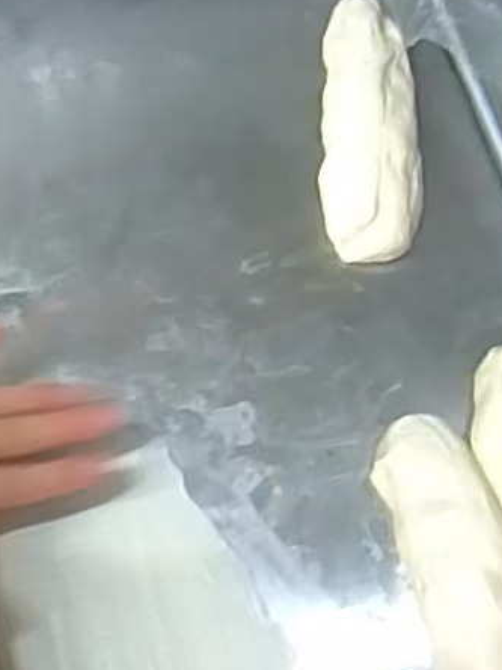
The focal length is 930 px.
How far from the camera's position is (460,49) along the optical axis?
0.509m

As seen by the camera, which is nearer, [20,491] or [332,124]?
[20,491]

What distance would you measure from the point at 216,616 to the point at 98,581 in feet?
0.193

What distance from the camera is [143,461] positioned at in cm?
46.1

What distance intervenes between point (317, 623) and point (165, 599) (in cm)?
7.4

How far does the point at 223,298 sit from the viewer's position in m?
0.502

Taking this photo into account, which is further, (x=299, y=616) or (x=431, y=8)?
(x=431, y=8)

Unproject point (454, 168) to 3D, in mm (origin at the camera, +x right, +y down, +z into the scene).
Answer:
(110, -89, 522)

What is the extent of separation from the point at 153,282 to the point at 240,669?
8.09 inches

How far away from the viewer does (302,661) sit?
0.429 meters

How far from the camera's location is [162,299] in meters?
0.498

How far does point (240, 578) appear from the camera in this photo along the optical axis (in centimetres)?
44.3

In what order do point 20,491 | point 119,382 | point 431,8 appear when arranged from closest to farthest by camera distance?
point 20,491, point 119,382, point 431,8

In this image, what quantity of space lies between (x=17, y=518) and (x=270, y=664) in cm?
14.2

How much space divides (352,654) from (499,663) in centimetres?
6.8

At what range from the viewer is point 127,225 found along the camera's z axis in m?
0.534

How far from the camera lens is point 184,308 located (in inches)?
19.59

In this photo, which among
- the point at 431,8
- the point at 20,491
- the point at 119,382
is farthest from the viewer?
the point at 431,8

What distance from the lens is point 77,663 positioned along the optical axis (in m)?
0.420

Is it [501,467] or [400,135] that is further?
[400,135]

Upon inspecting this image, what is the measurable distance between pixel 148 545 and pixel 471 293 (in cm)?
21.6

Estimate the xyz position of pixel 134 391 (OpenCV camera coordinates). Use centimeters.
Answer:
(-6.0, 2.9, 47.4)

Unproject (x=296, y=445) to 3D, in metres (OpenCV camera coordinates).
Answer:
(0.023, 0.056, 0.467)
